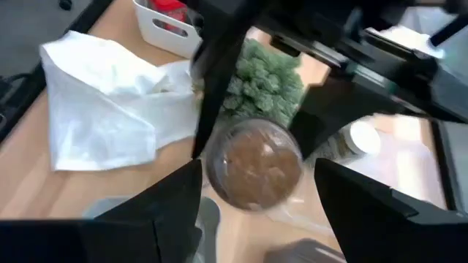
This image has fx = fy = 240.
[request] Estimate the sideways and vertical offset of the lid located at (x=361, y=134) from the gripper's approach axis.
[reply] To center the lid located at (x=361, y=134) on the tool axis, the gripper moves 16.2 centimeters right and 6.0 centimeters down.
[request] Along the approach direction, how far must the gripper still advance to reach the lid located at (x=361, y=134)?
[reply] 20.0 centimeters.
